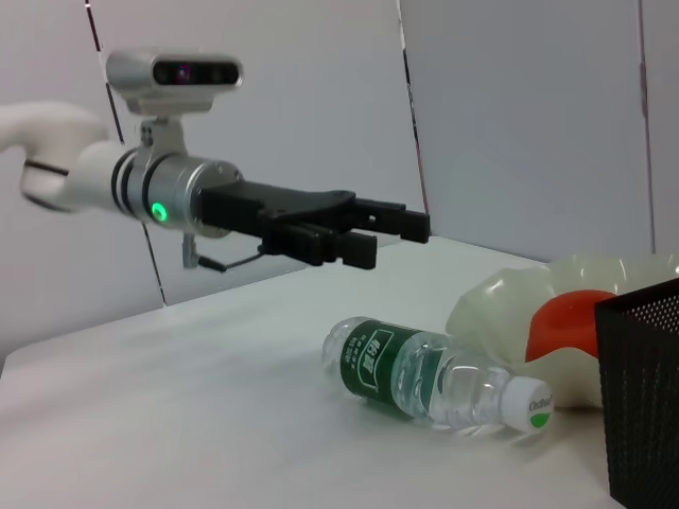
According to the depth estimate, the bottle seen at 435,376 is 41.9cm from the camera.
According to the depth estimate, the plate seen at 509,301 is 54.1cm from the camera.
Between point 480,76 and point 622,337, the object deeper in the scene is point 480,76.
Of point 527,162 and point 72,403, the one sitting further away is point 527,162.
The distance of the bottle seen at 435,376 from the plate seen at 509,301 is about 15.2cm.
